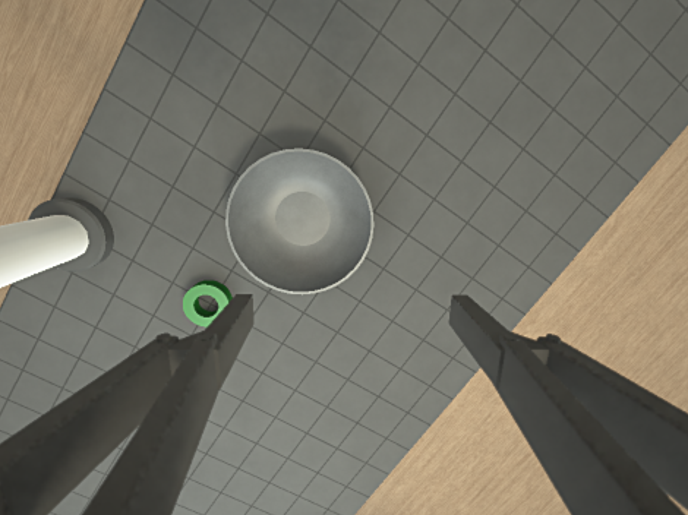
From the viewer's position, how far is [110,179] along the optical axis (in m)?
0.398

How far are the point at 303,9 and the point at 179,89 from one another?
0.547 feet

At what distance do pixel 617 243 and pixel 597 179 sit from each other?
1095 millimetres

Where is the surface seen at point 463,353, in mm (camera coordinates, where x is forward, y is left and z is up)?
(497, -177, -142)

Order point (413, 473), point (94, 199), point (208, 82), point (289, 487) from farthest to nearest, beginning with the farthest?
1. point (413, 473)
2. point (289, 487)
3. point (94, 199)
4. point (208, 82)

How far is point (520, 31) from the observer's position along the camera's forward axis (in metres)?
0.386

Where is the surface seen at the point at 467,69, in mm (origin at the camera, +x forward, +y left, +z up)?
(393, -146, 222)

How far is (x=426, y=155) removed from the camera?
41.6 centimetres

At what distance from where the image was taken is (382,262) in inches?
17.74

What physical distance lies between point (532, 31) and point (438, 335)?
15.65 inches

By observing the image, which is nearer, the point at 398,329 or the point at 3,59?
the point at 398,329

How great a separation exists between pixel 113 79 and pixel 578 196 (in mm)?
589

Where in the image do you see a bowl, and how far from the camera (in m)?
(299, 221), 0.424 m

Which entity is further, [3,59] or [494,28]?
[3,59]

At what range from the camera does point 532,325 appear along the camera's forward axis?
134.9cm

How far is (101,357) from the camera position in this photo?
0.460m

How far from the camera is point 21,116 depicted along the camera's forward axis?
1025mm

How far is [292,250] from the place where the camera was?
0.432 metres
